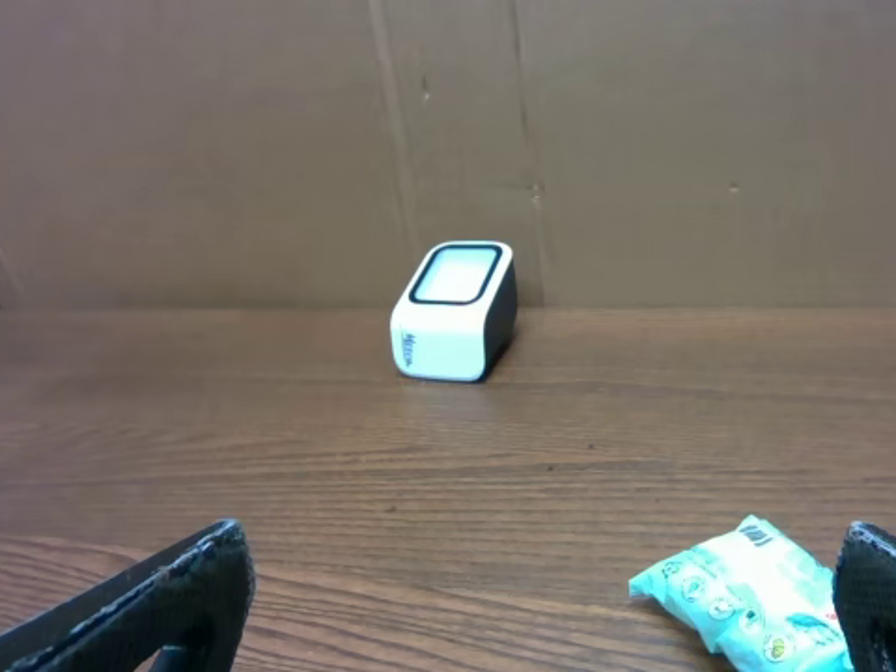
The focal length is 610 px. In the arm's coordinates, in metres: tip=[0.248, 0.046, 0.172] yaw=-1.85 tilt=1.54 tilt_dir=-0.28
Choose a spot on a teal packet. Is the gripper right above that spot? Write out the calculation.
Teal packet: pixel (742, 587)
Going straight down, the gripper lands: below the picture
Error right in the picture: about 0.073 m
Error up in the picture: about 0.118 m
Picture right, in the arm's axes = (cos(yaw), sin(yaw)) = (cos(-1.85), sin(-1.85)) = (-0.276, -0.961)
Picture up, in the arm's axes = (-sin(yaw), cos(yaw)) = (0.961, -0.276)
Move = error right * picture right + error up * picture up = 0.073 * (-0.276, -0.961) + 0.118 * (0.961, -0.276) = (0.093, -0.103) m
New position = tip + move = (0.248, 0.046) + (0.093, -0.103) = (0.341, -0.057) m
Length of the move = sqrt(0.093^2 + (-0.103)^2) = 0.139 m
Lined up (within 0.02 m)? 0.139 >= 0.02, so no
